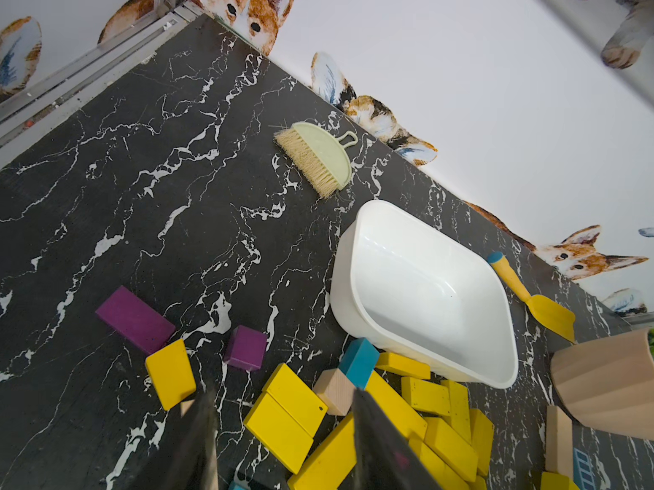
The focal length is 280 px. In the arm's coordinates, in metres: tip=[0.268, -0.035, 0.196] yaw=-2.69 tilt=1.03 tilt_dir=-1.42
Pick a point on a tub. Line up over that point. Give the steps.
Tub: pixel (343, 284)
Going straight down, the gripper lands at: (192, 408)
Gap right in the picture ≈ 0.136 m
Gap up in the picture ≈ 0.110 m
Picture right, in the arm's axes = (cos(yaw), sin(yaw)) = (cos(-2.69), sin(-2.69)) = (-0.900, -0.436)
Picture up, in the arm's axes = (-sin(yaw), cos(yaw)) = (0.436, -0.900)
Move = gap right × picture right + gap up × picture up = 0.136 × (-0.900, -0.436) + 0.110 × (0.436, -0.900) = (-0.074, -0.158) m
Target = tip + move = (0.268, -0.035) + (-0.074, -0.158) = (0.194, -0.193) m
Distance to move = √((-0.074)² + (-0.158)²) = 0.174 m
Lined up before the move (within 0.02 m)? 0.174 ≥ 0.02, so no
